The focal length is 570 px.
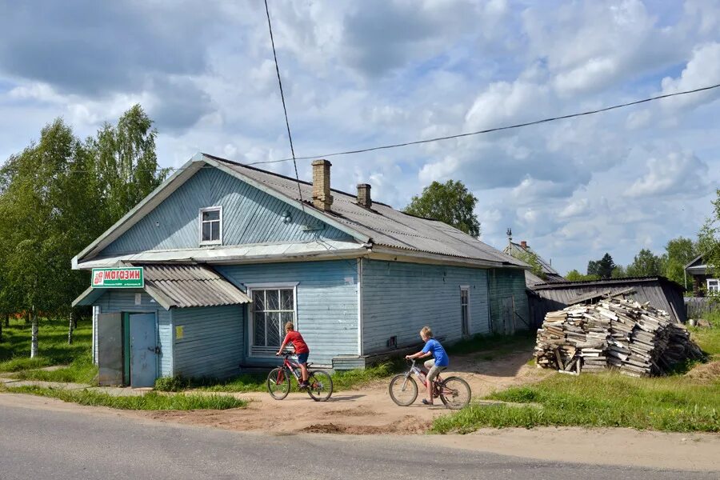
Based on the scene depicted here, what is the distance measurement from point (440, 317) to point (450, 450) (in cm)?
1168

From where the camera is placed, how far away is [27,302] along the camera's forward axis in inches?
855

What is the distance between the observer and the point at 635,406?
32.2 ft

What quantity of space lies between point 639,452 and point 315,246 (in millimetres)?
9469

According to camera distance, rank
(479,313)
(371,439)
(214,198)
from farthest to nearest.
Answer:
(479,313)
(214,198)
(371,439)

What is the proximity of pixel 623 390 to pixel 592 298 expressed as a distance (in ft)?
32.3

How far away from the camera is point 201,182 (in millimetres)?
17656

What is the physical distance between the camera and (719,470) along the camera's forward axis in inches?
253

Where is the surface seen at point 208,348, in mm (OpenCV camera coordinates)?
(-3967, 2837, 14898)

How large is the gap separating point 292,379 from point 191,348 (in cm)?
270

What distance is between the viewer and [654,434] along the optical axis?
8180mm

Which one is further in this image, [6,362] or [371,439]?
[6,362]

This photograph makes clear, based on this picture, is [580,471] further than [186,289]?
No

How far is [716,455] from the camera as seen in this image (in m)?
7.05

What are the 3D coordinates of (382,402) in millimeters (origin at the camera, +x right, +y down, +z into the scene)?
(458, 3268, 11430)

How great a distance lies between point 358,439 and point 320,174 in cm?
964

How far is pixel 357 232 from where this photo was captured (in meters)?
14.2

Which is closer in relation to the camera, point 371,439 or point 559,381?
point 371,439

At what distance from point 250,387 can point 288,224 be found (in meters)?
4.57

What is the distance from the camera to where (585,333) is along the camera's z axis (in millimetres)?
14922

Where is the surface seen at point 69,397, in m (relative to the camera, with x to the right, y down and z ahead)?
(-6.53, 3.53, 12.79)

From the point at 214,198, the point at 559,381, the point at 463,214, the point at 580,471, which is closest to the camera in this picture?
the point at 580,471

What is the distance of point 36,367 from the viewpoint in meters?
19.1
